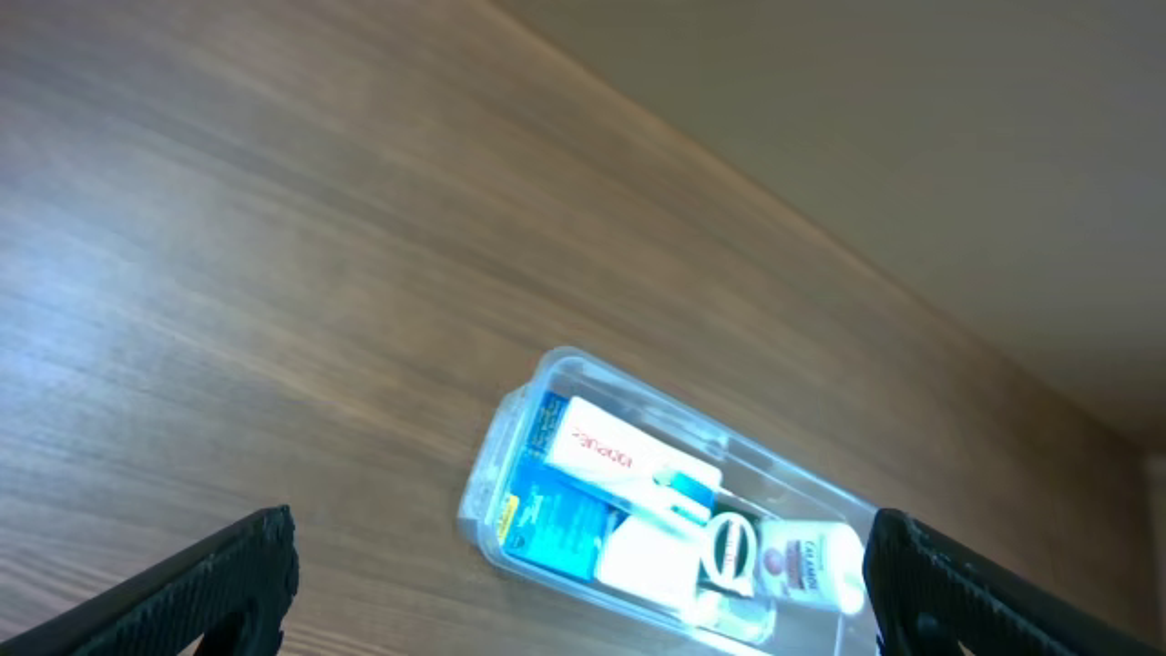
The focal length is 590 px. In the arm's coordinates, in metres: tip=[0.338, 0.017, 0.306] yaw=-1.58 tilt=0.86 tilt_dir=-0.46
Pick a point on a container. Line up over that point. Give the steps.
Container: at (662, 591)
Spot straight below the gripper: (349, 514)
Gap right in the picture ≈ 0.205 m
Gap up in the picture ≈ -0.050 m
Picture right, in the arm's axes = (cos(yaw), sin(yaw)) = (cos(-1.58), sin(-1.58)) = (-0.009, -1.000)
Picture up, in the arm's axes = (-sin(yaw), cos(yaw)) = (1.000, -0.009)
Move = gap right × picture right + gap up × picture up = 0.205 × (-0.009, -1.000) + (-0.050) × (1.000, -0.009) = (-0.052, -0.205) m
Goal = tip + move = (0.338, 0.017) + (-0.052, -0.205) = (0.286, -0.188) m
Distance to move = √((-0.052)² + (-0.205)²) = 0.211 m
Already lined up (within 0.02 m)? 0.211 ≥ 0.02, so no
